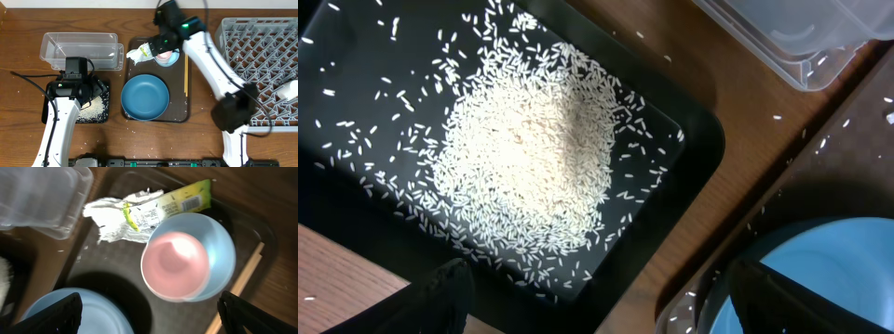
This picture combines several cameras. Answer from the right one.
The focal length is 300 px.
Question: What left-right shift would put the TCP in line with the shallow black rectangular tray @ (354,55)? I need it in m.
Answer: 0.157 to the left

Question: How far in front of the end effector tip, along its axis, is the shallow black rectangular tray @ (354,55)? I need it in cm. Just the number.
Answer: 13.4

